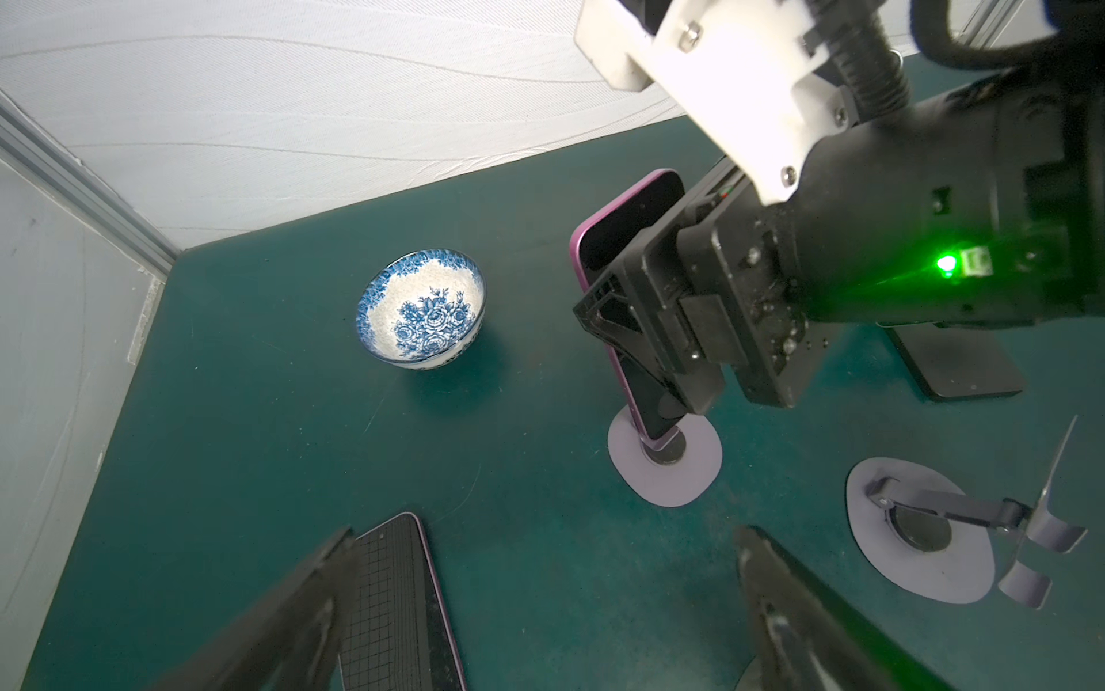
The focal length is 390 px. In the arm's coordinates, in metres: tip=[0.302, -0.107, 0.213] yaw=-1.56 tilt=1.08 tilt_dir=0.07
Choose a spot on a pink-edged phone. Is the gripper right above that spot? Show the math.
Pink-edged phone: pixel (604, 234)
Spot straight below the gripper: (576, 598)
Gap right in the picture: about 0.028 m
Gap up in the picture: about 0.129 m
Picture right, in the arm's axes = (cos(yaw), sin(yaw)) = (cos(-1.56), sin(-1.56)) = (0.011, -1.000)
Picture up, in the arm's axes = (-sin(yaw), cos(yaw)) = (1.000, 0.011)
Move = gap right * picture right + gap up * picture up = 0.028 * (0.011, -1.000) + 0.129 * (1.000, 0.011) = (0.129, -0.027) m
New position = tip + move = (0.302, -0.107) + (0.129, -0.027) = (0.431, -0.134) m
Distance to move = sqrt(0.129^2 + (-0.027)^2) = 0.132 m
Lined up (within 0.02 m)? 0.132 >= 0.02, so no
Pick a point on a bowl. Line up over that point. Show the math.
Bowl: pixel (420, 308)
Spot straight below the gripper: (576, 598)
Gap right in the picture: about -0.145 m
Gap up in the picture: about 0.234 m
Picture right, in the arm's axes = (cos(yaw), sin(yaw)) = (cos(-1.56), sin(-1.56)) = (0.011, -1.000)
Picture up, in the arm's axes = (-sin(yaw), cos(yaw)) = (1.000, 0.011)
Move = gap right * picture right + gap up * picture up = -0.145 * (0.011, -1.000) + 0.234 * (1.000, 0.011) = (0.232, 0.148) m
New position = tip + move = (0.302, -0.107) + (0.232, 0.148) = (0.534, 0.041) m
Distance to move = sqrt(0.232^2 + 0.148^2) = 0.275 m
Lined up to begin with (within 0.02 m)? 0.275 >= 0.02, so no
